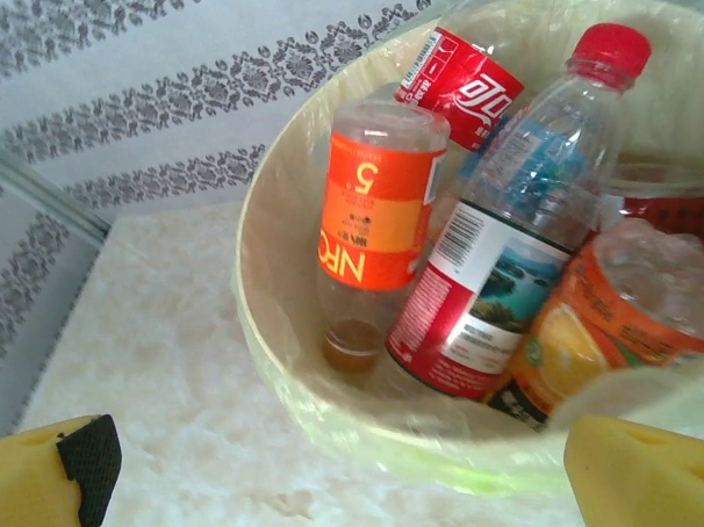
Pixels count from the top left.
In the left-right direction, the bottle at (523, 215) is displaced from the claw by 8.7 cm to the right.
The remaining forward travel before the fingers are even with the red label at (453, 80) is 19.4 cm.
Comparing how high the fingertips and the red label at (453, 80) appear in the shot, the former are lower.
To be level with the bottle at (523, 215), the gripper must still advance 13.6 cm.
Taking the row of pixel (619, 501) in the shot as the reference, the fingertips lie above it.
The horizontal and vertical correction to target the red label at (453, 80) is 6.1 cm to the right and 5.6 cm up.
